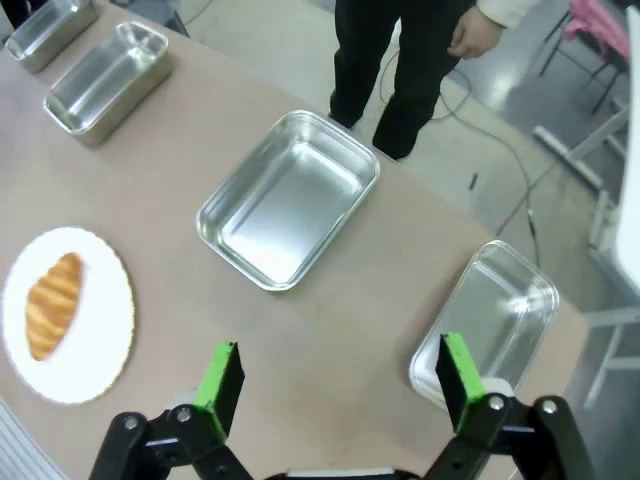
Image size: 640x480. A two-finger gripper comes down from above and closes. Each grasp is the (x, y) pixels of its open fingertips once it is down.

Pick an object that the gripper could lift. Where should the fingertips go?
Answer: [[61, 142], [78, 120]]

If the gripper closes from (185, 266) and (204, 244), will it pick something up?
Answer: No

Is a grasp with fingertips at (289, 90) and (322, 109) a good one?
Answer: No

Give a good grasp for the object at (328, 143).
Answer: [[228, 162], [266, 189]]

